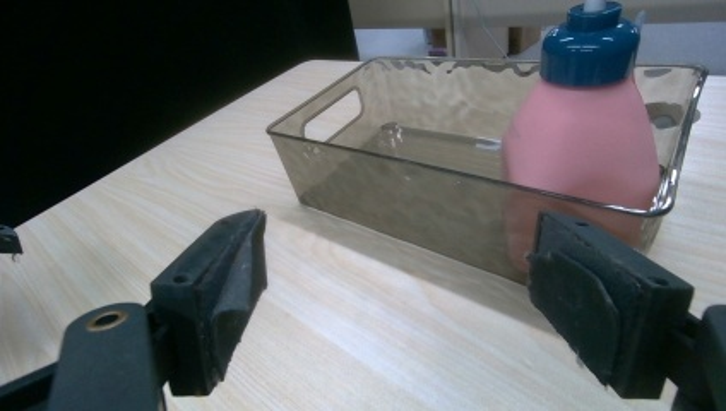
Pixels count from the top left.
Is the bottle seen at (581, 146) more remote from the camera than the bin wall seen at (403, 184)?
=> no
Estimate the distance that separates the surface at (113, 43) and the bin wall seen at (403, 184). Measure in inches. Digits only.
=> 34.9
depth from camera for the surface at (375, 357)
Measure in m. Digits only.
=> 0.214
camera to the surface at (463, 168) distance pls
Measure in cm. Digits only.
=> 32.7
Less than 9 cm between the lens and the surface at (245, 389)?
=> no
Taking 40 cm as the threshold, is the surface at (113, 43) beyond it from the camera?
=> yes
